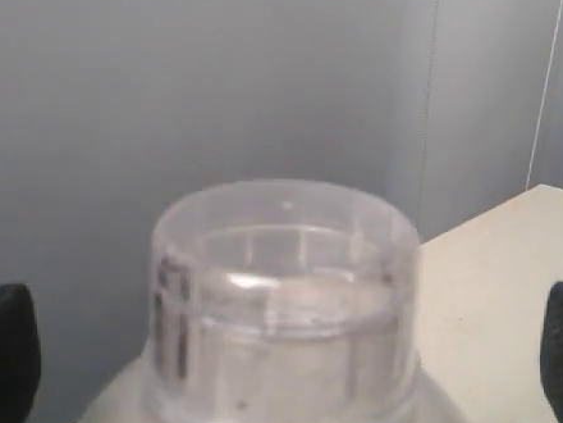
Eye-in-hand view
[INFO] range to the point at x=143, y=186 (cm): 74.3
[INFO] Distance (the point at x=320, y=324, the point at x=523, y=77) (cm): 157.5
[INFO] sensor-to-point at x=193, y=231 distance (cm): 10.1
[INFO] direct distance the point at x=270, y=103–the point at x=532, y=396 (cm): 53.7
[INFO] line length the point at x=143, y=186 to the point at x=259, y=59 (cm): 22.4
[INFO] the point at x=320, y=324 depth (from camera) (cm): 8.8
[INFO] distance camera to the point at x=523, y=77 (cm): 151.2
